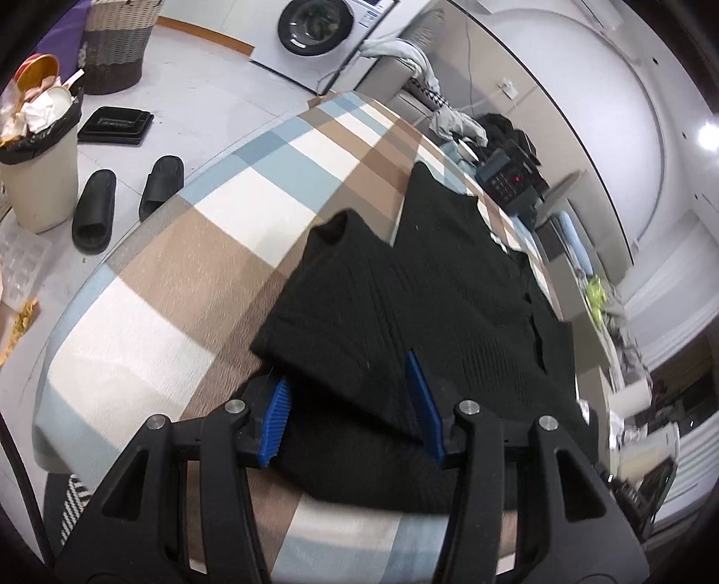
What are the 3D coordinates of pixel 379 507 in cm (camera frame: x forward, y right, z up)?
(10.7, 1.4, -11.3)

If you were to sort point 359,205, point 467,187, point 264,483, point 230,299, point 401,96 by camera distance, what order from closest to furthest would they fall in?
point 264,483, point 230,299, point 359,205, point 467,187, point 401,96

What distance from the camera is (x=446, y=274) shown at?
9.30 inches

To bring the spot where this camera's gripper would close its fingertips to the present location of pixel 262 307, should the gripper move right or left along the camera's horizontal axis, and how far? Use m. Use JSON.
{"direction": "left", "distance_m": 0.047}

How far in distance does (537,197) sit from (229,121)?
131.7cm

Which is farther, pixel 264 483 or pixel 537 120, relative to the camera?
pixel 537 120

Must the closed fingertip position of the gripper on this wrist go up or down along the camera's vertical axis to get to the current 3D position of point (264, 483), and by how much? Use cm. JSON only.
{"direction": "down", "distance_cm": 5.3}

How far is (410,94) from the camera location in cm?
137.3

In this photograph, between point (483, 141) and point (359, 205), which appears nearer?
point (359, 205)

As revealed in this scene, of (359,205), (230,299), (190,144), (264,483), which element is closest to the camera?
(264,483)

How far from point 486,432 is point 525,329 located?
11.56 inches

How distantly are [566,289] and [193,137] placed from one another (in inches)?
58.34

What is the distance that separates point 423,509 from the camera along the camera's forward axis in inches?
4.49

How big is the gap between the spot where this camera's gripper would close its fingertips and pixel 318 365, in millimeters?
26

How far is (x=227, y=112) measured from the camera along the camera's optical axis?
947mm

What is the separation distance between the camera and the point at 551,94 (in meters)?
1.46

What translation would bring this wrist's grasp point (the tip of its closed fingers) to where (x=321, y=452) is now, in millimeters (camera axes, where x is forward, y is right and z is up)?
(-24, -13, -40)

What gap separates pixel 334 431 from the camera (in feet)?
0.37

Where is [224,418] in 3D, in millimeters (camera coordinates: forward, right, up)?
(67, -37, -39)

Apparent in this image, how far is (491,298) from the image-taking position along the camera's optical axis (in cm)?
26.5

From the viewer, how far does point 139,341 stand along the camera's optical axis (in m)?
0.10

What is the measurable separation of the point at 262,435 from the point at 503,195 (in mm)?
1119

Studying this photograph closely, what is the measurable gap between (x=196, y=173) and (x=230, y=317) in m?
0.81

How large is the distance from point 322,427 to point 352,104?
0.46 metres

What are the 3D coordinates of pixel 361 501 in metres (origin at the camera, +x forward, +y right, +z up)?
(0.104, 0.005, -0.105)

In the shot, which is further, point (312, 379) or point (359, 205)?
point (359, 205)

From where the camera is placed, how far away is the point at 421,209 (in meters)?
0.27
